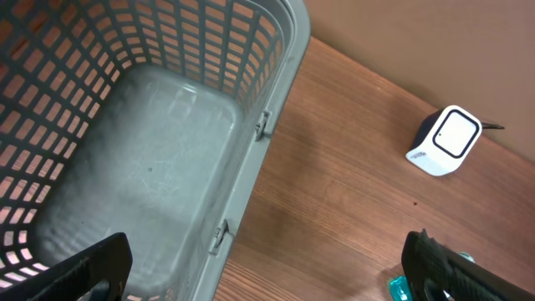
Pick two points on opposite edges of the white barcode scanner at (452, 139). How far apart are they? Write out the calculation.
Real size ≈ 10.4 cm
Opposite edges: (430, 115), (466, 155)
Size in pixels = √((466 − 430)² + (155 − 115)²) = 54 px
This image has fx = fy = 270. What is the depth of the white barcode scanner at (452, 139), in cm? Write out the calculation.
Depth = focal length × real size ÷ size in pixels = 270 × 10.4 ÷ 54 = 52.0 cm
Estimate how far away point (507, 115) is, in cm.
57.4
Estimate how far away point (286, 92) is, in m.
0.252
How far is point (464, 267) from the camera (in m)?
0.068
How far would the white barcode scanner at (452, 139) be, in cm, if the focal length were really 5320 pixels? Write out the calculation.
Depth = focal length × real size ÷ size in pixels = 5320 × 10.4 ÷ 54 = 1024.6 cm
